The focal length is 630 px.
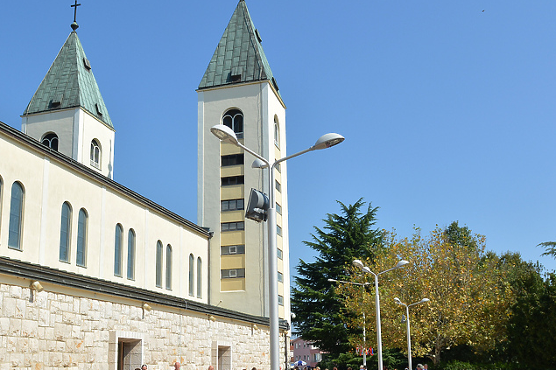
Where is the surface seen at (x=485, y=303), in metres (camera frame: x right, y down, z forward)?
(13.78, 7.85, 41.90)

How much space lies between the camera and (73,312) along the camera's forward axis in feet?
59.0

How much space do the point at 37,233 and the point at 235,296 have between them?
19371 millimetres

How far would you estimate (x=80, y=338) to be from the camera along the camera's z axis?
18063 millimetres

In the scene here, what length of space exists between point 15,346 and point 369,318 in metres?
33.5

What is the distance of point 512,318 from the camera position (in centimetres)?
3665

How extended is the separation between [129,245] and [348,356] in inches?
1080

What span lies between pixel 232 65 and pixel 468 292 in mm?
22501

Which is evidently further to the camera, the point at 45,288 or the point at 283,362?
the point at 283,362

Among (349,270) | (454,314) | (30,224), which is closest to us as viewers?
(30,224)

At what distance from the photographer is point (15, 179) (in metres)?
22.2

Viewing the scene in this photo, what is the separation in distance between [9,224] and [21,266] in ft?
21.8

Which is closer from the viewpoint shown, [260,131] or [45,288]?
[45,288]

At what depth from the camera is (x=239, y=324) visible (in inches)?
1235

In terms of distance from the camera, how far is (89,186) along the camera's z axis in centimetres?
2702

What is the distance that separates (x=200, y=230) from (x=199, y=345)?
14.6 m

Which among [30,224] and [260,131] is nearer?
[30,224]

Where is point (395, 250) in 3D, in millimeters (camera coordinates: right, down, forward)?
(8467, 4742, 45606)

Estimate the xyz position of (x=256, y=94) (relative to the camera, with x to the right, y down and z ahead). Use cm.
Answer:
(-148, -616, 4300)

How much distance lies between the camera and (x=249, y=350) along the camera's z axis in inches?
1279

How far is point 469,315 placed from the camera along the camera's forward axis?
136 ft

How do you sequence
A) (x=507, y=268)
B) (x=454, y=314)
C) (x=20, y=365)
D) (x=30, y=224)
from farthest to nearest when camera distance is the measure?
(x=507, y=268) → (x=454, y=314) → (x=30, y=224) → (x=20, y=365)

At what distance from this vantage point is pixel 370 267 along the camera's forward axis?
49.6 m
